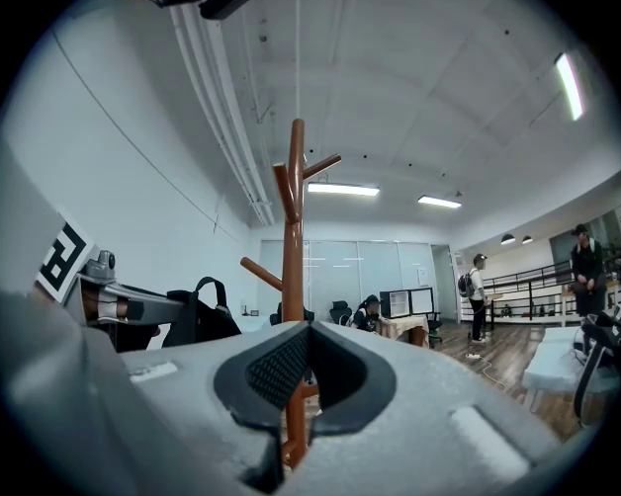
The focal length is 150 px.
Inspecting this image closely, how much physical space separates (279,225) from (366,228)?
201.7 cm

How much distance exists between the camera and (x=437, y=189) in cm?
295.8

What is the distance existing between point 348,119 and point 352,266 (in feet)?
8.994

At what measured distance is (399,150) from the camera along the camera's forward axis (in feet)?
7.545

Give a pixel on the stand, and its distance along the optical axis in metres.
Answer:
(295,221), 0.240 metres

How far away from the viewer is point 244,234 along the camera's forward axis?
282.1 cm

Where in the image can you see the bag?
(202, 318)

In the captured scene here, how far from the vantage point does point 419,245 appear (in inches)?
135.18

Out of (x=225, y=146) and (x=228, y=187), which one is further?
(x=228, y=187)

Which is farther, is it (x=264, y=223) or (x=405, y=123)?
(x=264, y=223)

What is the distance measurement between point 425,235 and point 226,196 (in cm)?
472.7

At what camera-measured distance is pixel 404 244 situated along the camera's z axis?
3.388 meters

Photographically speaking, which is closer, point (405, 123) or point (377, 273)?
point (405, 123)

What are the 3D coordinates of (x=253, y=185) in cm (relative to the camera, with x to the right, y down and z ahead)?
(-82.8, -91.5, 199.8)

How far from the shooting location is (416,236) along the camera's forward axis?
3476mm

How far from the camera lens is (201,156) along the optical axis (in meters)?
1.353

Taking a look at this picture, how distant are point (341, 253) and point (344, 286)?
702 mm

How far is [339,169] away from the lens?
2.734m

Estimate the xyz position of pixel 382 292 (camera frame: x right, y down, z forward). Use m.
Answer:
(1.301, 0.819, 2.494)
